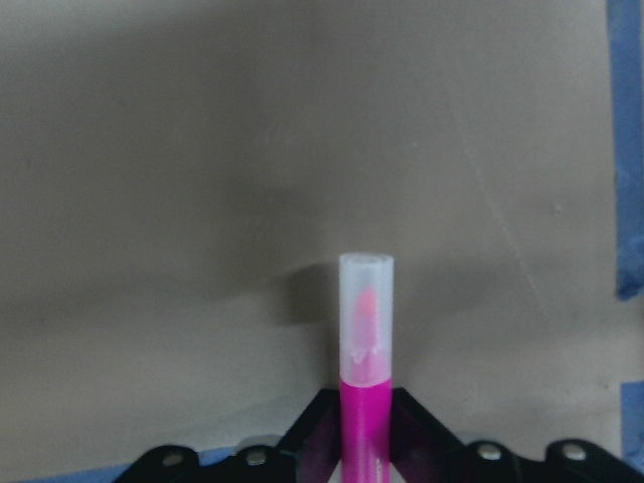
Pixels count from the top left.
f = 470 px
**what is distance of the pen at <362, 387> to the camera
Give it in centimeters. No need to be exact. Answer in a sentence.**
The picture puts the pen at <362, 387> at a depth of 14 cm.

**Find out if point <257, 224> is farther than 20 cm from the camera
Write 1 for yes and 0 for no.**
0

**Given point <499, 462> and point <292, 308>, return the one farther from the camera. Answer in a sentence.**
Checking point <499, 462> against point <292, 308>, the farther from the camera turns out to be point <292, 308>.

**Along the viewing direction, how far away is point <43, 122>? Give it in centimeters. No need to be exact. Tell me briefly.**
The range from the camera to point <43, 122> is 14 cm.

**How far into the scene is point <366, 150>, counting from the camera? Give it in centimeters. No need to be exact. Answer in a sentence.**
Relative to the camera, point <366, 150> sits at a depth of 14 cm.

